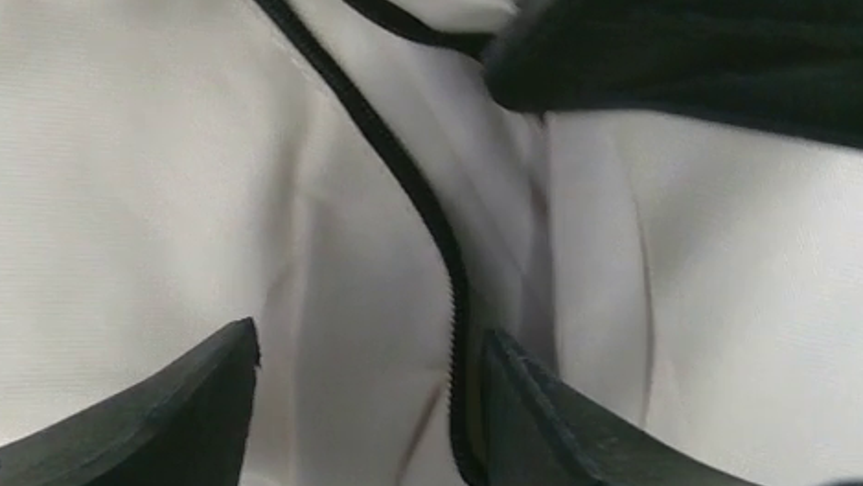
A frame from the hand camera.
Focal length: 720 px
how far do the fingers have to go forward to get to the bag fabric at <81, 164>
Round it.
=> 2 cm.
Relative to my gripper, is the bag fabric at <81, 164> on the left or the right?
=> Left.
